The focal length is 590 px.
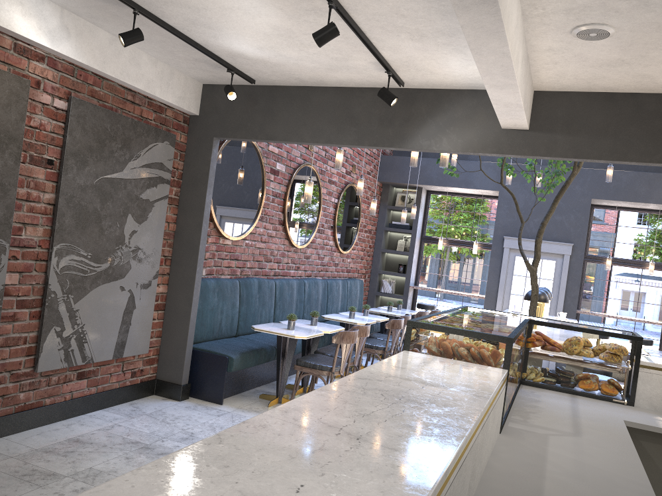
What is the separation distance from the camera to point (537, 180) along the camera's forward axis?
9.04m

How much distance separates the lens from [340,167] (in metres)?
6.43

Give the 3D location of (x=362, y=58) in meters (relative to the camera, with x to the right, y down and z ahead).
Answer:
(0.23, -1.37, 4.27)

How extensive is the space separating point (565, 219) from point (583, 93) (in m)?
5.96

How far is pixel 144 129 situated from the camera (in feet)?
16.4

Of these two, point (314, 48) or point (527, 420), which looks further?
point (314, 48)

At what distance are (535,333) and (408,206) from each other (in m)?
7.76

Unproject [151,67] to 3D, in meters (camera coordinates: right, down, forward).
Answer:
(-1.50, -1.51, 4.92)

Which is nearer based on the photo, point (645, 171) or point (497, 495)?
point (497, 495)

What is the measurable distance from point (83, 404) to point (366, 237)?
694 centimetres

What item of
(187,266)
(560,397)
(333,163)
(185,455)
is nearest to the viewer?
(185,455)

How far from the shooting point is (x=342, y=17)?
3483 millimetres

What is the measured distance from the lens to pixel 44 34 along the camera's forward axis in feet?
12.9

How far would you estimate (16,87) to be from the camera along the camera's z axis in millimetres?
3843

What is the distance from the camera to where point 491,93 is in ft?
12.1

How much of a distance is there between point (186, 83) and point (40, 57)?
150cm

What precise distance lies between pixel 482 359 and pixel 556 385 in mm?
1471

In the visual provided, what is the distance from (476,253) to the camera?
10934mm

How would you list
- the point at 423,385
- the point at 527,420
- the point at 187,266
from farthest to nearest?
the point at 187,266, the point at 527,420, the point at 423,385

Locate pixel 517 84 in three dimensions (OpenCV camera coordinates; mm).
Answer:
(1094, -958, 3450)

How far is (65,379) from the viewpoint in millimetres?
4583

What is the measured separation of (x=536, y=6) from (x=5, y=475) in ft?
13.2

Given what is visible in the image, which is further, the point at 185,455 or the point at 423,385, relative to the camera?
the point at 423,385
